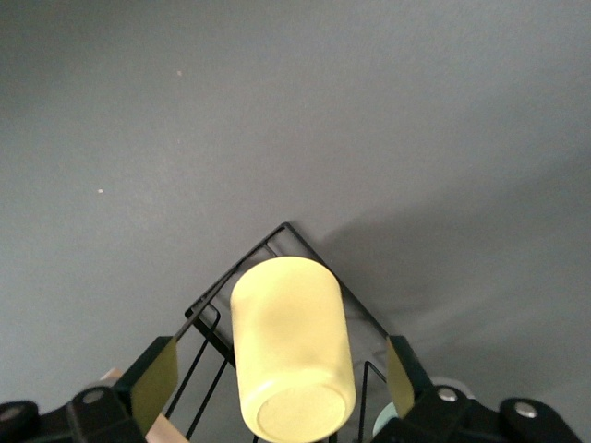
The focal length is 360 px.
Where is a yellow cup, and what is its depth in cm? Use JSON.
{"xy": [291, 356], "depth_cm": 17.1}
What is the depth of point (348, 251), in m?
0.311
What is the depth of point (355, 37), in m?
0.274
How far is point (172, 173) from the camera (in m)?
0.314
